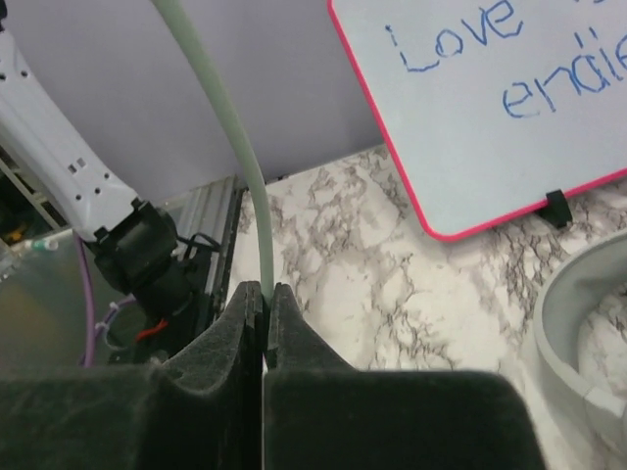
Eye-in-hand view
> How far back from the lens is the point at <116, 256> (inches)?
approximately 16.4 inches
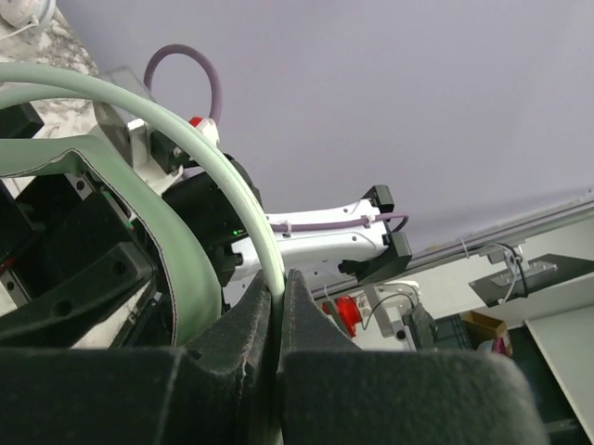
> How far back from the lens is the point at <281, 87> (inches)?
approximately 30.5 inches
